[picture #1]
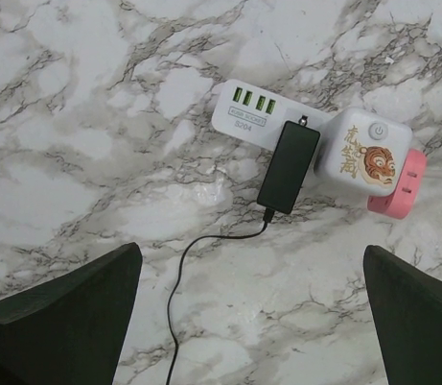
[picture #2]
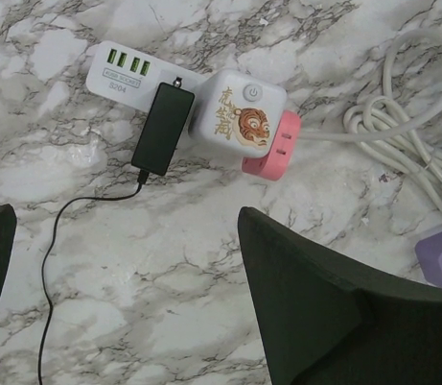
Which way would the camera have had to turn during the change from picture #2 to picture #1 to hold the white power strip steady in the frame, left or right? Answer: right
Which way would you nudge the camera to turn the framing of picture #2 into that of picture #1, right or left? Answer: left
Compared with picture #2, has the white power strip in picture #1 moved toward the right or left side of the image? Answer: right
